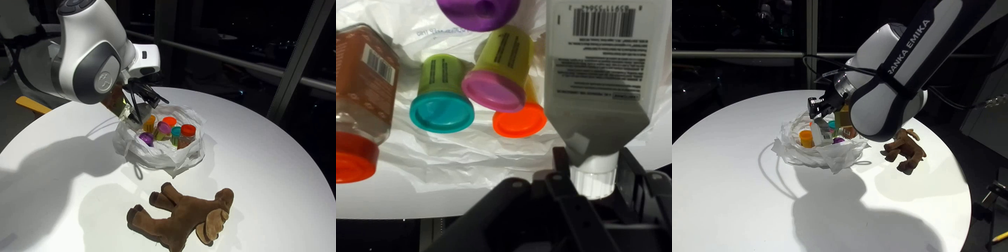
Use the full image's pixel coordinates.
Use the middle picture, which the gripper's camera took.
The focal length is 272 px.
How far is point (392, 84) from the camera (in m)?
0.21
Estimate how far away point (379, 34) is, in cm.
20.8
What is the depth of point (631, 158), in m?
0.15
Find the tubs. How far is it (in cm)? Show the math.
Location: (442, 112)
Edge pixels: (441, 54), (441, 133)
Apparent span = 133 − 54 = 79 px
Real span ≈ 6.8 cm
Distance from the camera = focal length × real span / apparent span = 272 × 6.8 / 79 = 23.4 cm
